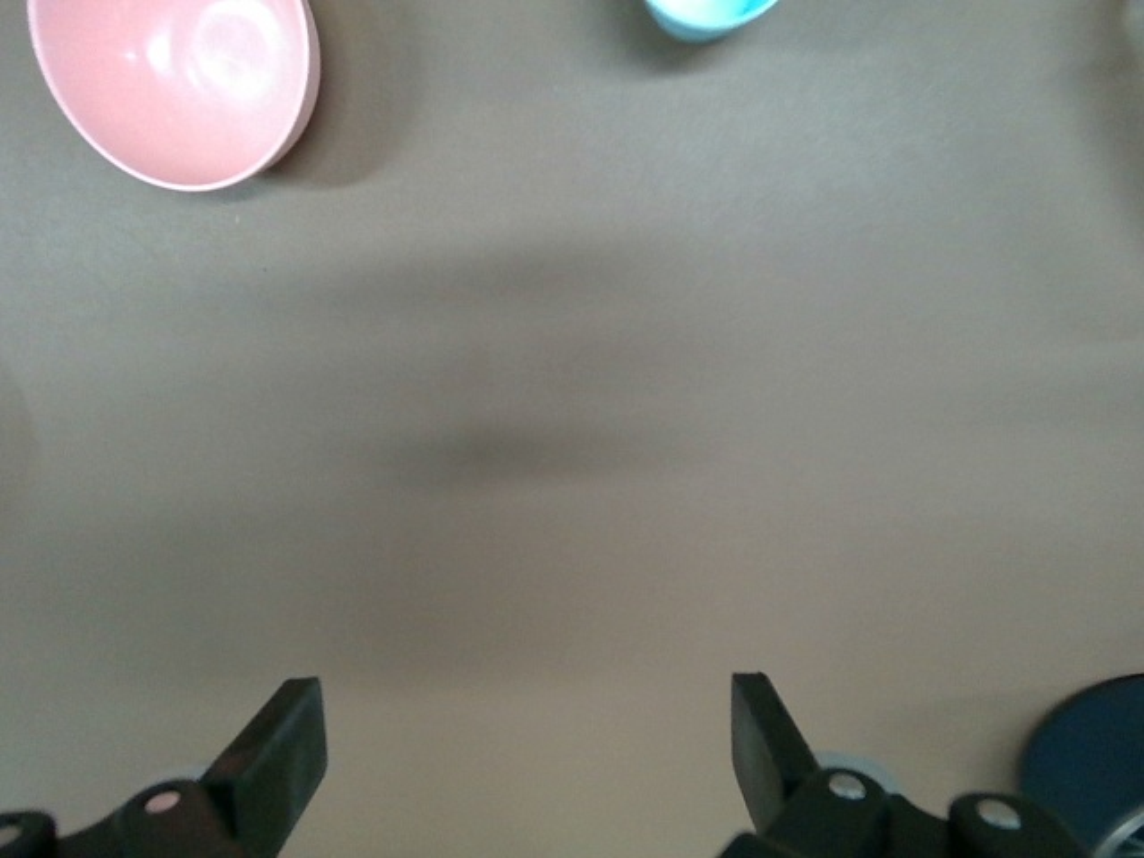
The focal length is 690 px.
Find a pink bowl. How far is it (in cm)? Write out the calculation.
Position in the image: (170, 81)
Edge pixels: (52, 95), (317, 95)
Size in pixels = 317 − 52 = 265 px
Real size ≈ 12.8 cm
Depth = focal length × real size / size in pixels = 690 × 12.8 / 265 = 33.3 cm
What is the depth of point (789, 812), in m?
0.100
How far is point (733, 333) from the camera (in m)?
0.394
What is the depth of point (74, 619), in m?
0.503
